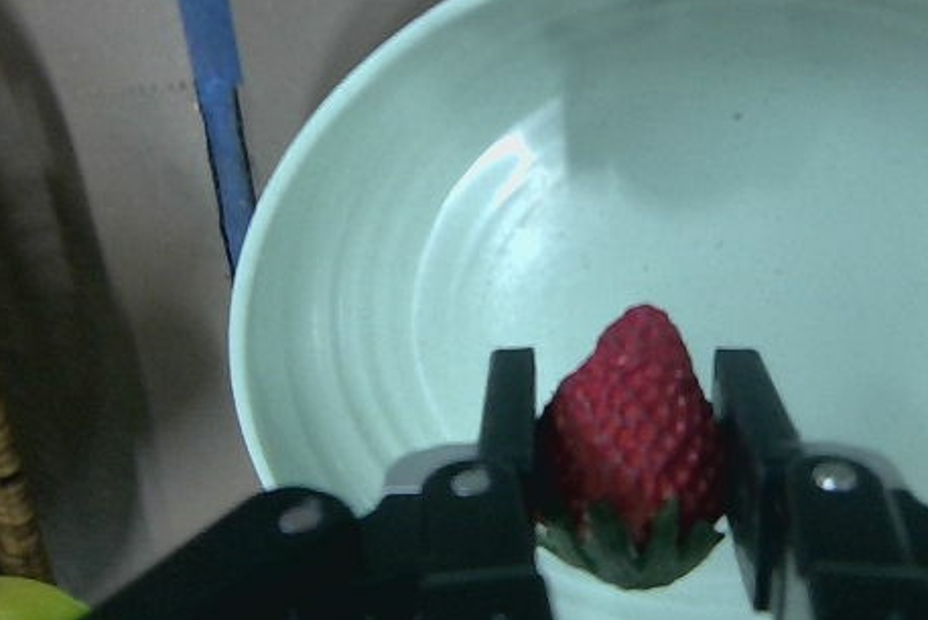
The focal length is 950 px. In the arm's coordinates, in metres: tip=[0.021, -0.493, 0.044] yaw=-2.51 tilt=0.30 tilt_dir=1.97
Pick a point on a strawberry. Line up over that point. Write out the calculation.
Strawberry: at (628, 438)
Where the gripper would land: (629, 402)
Offset right in the picture ≈ 0.000 m
Offset up in the picture ≈ 0.014 m, ignoring height (the point only appears below the landing spot because of the viewpoint)
Picture right, in the arm's axes = (cos(yaw), sin(yaw)) = (cos(-2.51), sin(-2.51)) = (-0.807, -0.590)
Picture up, in the arm's axes = (-sin(yaw), cos(yaw)) = (0.590, -0.807)
Move = offset right × picture right + offset up × picture up = 0.000 × (-0.807, -0.590) + 0.014 × (0.590, -0.807) = (0.008, -0.011) m
Goal = tip + move = (0.021, -0.493) + (0.008, -0.011) = (0.029, -0.504) m
Length of the move = √(0.008² + (-0.011)²) = 0.014 m
Lined up before the move (within 0.02 m)? 0.014 < 0.02, so yes
